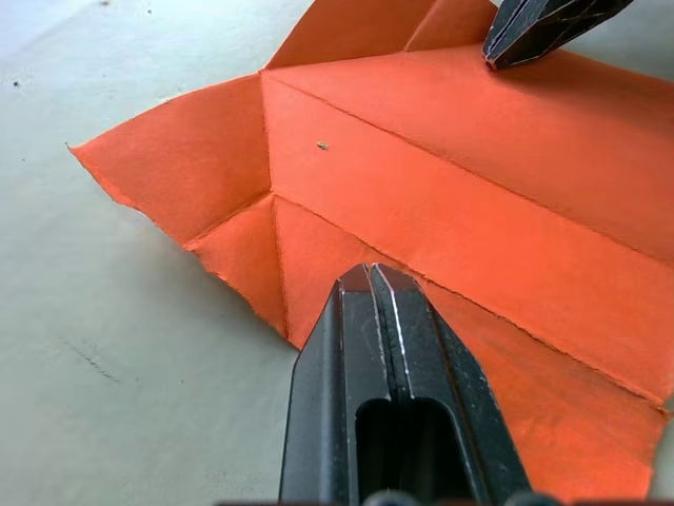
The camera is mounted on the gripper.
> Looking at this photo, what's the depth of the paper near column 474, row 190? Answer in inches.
approx. 4.7 in
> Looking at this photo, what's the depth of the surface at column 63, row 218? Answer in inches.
approx. 4.4 in
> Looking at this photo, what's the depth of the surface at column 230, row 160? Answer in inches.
approx. 4.6 in
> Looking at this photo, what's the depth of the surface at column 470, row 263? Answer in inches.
approx. 4.2 in
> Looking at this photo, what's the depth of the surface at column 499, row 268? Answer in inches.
approx. 4.2 in
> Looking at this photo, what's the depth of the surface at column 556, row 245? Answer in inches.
approx. 4.3 in
